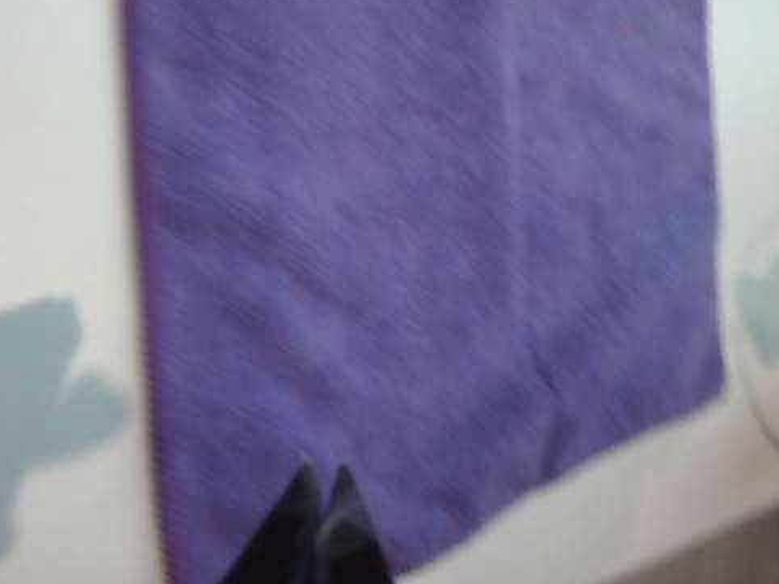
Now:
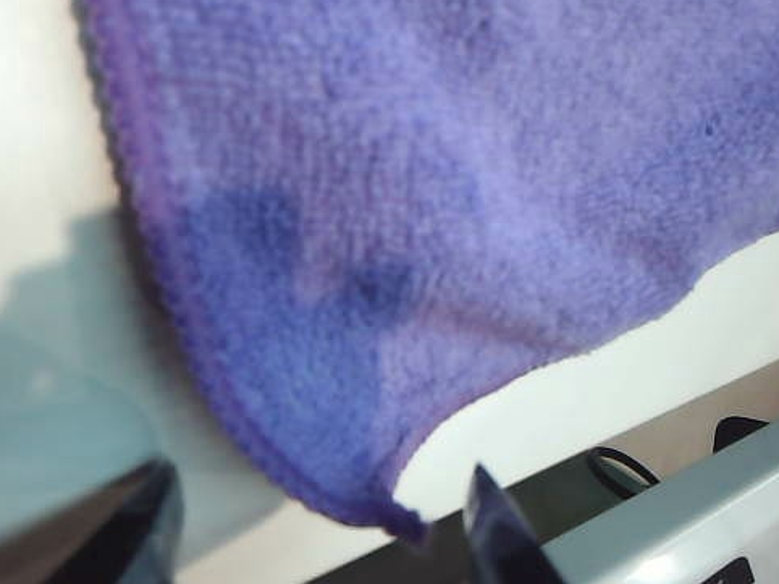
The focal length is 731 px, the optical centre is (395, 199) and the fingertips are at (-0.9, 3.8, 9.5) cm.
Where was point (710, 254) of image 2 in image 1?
[485, 501]
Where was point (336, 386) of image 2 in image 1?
out of view
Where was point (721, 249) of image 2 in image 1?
[498, 499]
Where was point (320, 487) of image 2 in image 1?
out of view
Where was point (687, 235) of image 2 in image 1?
[467, 489]
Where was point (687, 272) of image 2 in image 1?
[473, 513]
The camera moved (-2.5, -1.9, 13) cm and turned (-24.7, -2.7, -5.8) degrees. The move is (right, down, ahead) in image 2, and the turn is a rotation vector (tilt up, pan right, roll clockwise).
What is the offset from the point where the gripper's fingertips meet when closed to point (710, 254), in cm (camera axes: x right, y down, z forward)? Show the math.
Same point in image 1: (485, 501)
Lens distortion: small
With the camera's turn undone = (485, 501) rotated by (24.7, 2.7, 5.8) degrees = (499, 180)
Parallax in x = 499 - 710 = -211 px
Pixels from centre = 499 - 395 = 104 px
Depth = (focal length * move right - pixels from centre * move ahead) / parallax = (731 * (-2.5) - 104 * 13) / (-211) = (-1827.5 - 1352) / (-211) = -3179.5 / (-211) = 15.1 cm
Right of the camera = (x - centre x) * depth / focal length = (710 - 395) * 15.1 / 731 = 6.5 cm
Down from the camera = (y - centre y) * depth / focal length = (254 - 199) * 15.1 / 731 = 1.1 cm
From the fingertips = (right, down, depth) - fingertips = (6.5, 1.1, 15.1) - (-0.9, 3.8, 9.5) = (7.4, -2.7, 5.6) cm
Between the fingers? no
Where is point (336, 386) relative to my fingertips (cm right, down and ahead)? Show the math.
Same point in image 1: out of view, so can't triangulate
Depth by eye ~ 11.6 cm
Right of the camera = (x - centre x) * depth / focal length = (336 - 395) * 11.6 / 731 = -0.9 cm
Down from the camera = (y - centre y) * depth / focal length = (386 - 199) * 11.6 / 731 = 3.0 cm
From the fingertips = (right, down, depth) - fingertips = (-0.9, 3.0, 11.6) - (-0.9, 3.8, 9.5) = (0.0, -0.8, 2.1) cm
Between the fingers? no
